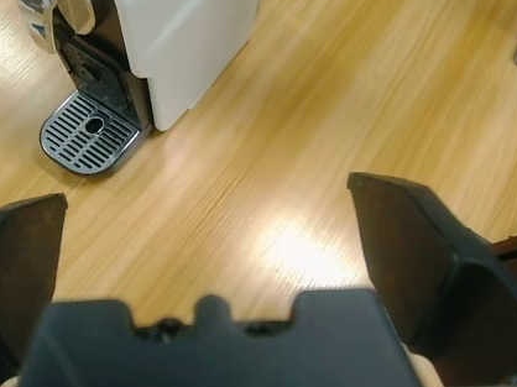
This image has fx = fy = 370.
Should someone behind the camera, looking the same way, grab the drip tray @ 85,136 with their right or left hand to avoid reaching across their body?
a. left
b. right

a.

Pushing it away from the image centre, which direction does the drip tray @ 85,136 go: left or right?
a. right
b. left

b.

